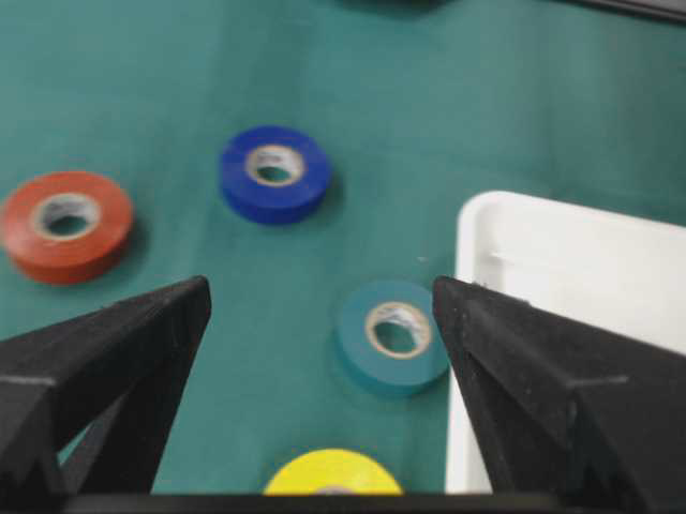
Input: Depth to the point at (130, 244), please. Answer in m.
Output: about 0.415m
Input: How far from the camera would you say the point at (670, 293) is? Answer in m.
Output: about 0.452m
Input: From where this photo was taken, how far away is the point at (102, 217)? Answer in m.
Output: about 0.407m
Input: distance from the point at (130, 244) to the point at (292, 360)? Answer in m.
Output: about 0.122m
